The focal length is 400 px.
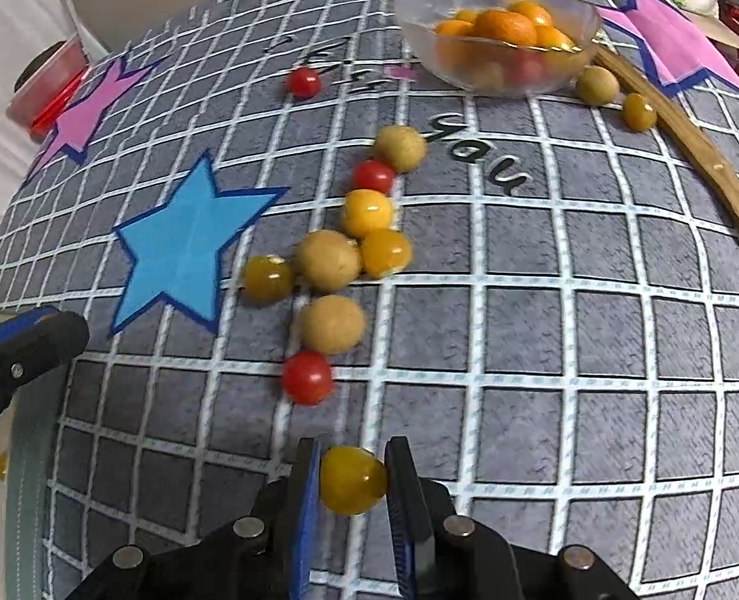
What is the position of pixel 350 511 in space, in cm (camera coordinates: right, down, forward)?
(-0.5, 6.3, 10.7)

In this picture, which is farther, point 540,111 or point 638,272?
point 540,111

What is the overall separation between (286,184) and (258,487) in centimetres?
15.5

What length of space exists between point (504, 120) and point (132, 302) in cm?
23.5

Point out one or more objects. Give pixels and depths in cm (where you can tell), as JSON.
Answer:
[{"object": "yellow tomato", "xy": [351, 481], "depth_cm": 10.0}, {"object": "single red tomato", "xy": [304, 82], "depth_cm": 22.9}, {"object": "clear glass bowl", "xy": [495, 36]}]

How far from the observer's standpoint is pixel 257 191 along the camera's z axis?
21.5cm

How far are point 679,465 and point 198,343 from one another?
22.6 cm

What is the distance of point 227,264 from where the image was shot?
19.8 centimetres

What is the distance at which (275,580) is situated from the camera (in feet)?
0.185

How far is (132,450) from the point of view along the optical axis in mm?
168

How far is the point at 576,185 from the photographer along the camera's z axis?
173 millimetres

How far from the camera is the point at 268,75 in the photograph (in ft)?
0.847

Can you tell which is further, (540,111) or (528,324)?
(540,111)

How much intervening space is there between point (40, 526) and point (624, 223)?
373 millimetres

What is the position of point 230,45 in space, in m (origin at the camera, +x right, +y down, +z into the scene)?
(-0.128, -0.250, 0.312)

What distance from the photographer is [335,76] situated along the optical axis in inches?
9.55

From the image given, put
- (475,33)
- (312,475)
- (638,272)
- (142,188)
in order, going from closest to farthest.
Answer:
1. (312,475)
2. (638,272)
3. (475,33)
4. (142,188)

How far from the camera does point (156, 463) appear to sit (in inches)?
6.39
